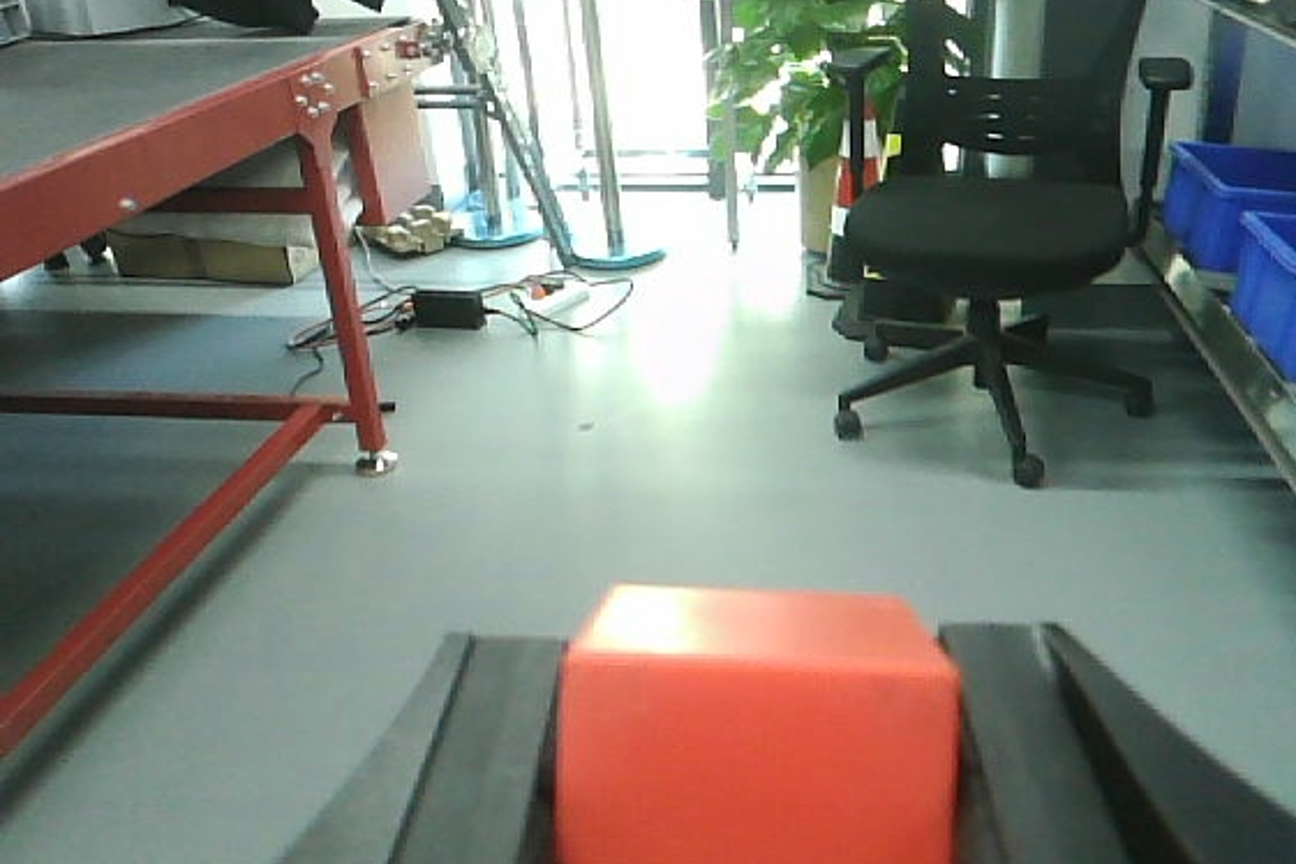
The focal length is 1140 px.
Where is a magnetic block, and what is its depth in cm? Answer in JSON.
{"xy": [756, 745], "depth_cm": 8.7}
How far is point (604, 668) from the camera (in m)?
0.089
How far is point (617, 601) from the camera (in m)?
0.099
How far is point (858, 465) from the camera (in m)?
2.165
